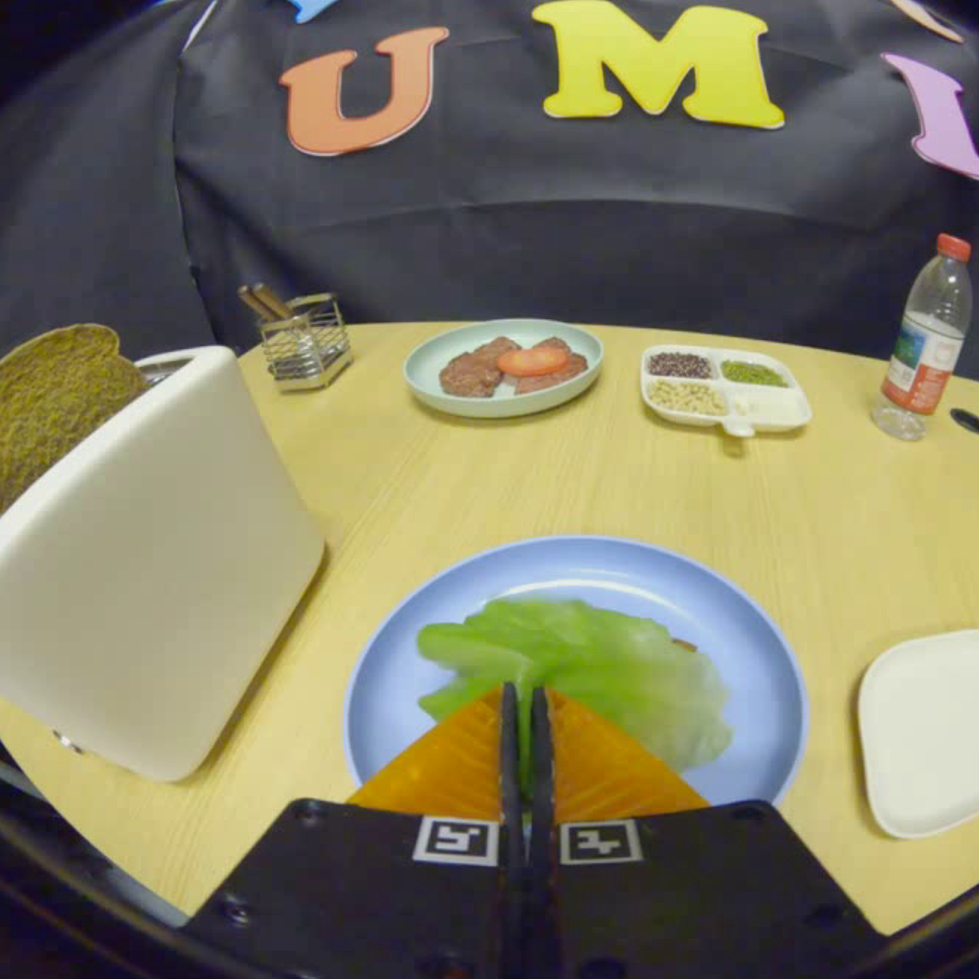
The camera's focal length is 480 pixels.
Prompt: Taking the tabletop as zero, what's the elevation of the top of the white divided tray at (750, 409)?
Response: About 1.9 cm.

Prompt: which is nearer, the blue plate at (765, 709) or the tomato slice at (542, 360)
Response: The blue plate.

